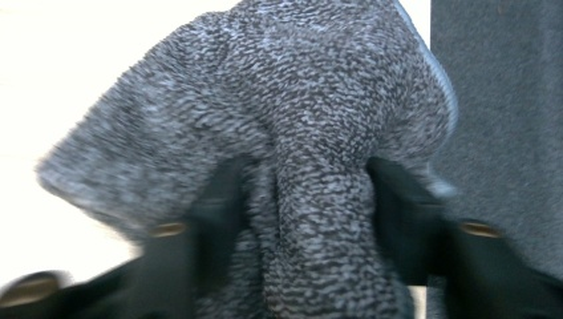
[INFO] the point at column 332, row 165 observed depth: 73 millimetres
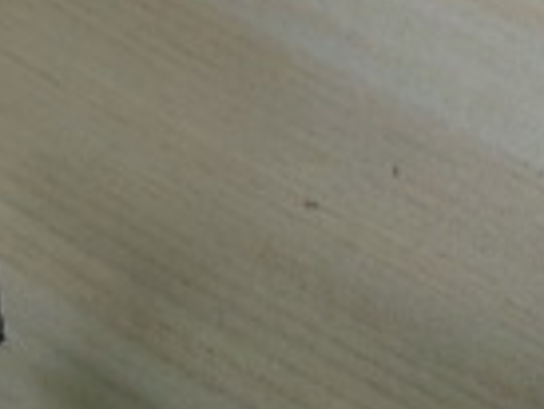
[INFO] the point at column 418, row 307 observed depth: 111 millimetres
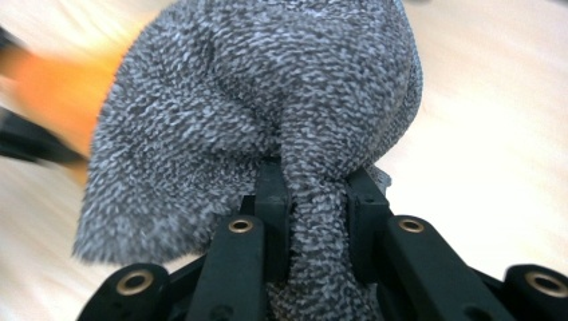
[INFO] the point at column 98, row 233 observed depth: 86 millimetres
